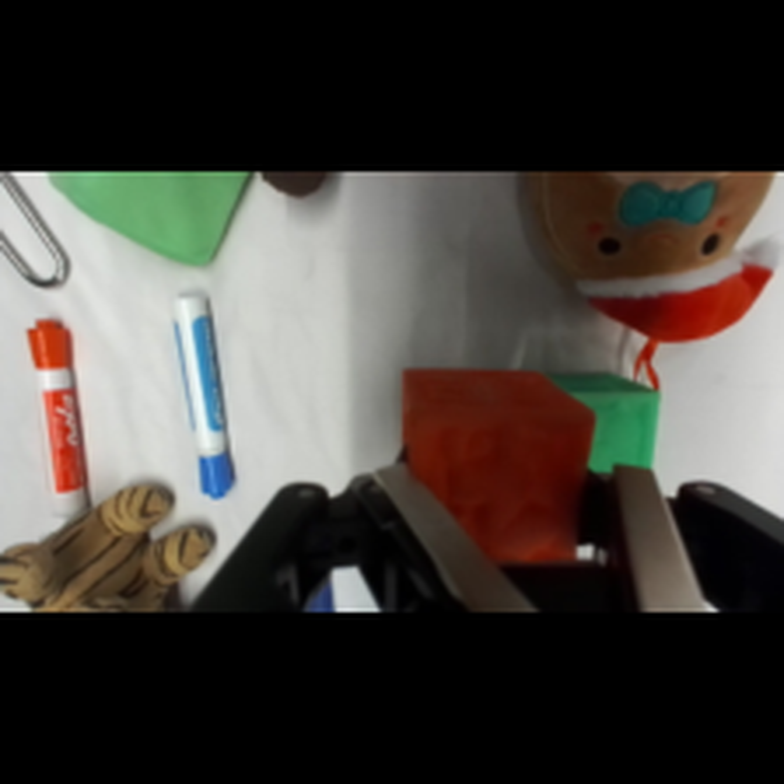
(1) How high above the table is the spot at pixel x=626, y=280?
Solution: 5.6 cm
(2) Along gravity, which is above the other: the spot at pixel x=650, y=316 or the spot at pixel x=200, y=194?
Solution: the spot at pixel x=650, y=316
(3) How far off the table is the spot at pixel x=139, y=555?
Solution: 1.7 cm
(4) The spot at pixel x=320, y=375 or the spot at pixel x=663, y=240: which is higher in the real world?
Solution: the spot at pixel x=663, y=240
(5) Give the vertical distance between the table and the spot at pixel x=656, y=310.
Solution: 5.3 cm
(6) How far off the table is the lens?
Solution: 25.8 cm
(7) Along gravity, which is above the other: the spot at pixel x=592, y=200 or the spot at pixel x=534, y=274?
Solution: the spot at pixel x=592, y=200
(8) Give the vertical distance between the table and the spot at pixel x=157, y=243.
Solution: 2.6 cm
